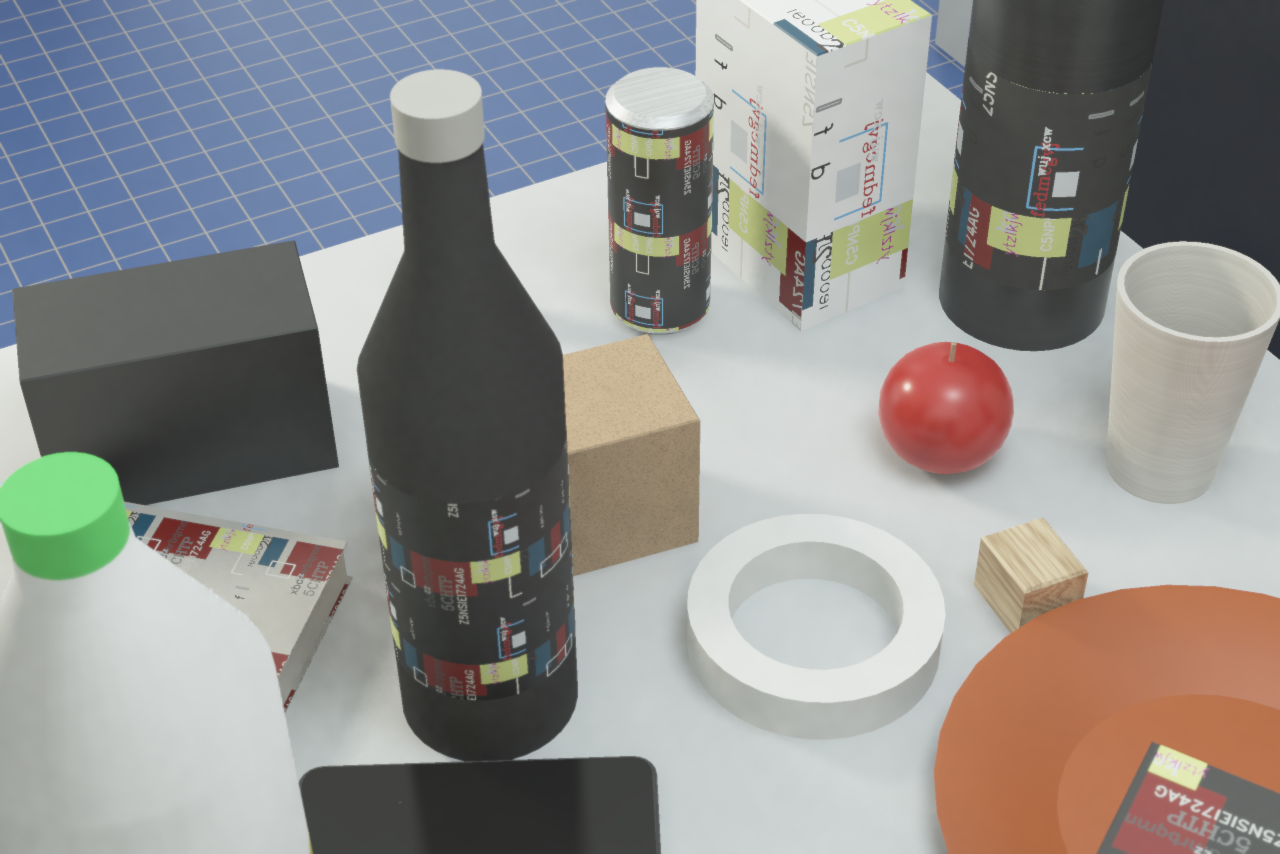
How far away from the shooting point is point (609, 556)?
89.8cm

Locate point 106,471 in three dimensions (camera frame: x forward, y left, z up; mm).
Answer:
(497, 135, -11)

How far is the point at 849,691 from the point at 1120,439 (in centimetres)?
20.3

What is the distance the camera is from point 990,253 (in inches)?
38.82

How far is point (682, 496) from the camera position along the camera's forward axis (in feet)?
2.92

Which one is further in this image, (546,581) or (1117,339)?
(1117,339)

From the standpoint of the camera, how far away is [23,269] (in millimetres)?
2386

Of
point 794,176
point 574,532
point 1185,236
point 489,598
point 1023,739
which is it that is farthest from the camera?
point 1185,236

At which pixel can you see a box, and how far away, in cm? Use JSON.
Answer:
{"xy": [814, 145], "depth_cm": 95.3}

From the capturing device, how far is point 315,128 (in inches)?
102.85

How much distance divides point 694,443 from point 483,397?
19.6 cm

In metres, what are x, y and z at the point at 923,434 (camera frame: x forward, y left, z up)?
(0.913, -0.132, -0.003)

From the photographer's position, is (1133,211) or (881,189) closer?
(881,189)

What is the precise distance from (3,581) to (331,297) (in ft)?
0.85

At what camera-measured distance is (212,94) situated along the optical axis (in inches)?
105.41

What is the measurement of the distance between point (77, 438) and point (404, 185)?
30.9cm

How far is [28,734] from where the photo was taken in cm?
50.7

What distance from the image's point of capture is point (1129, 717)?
82.9 cm
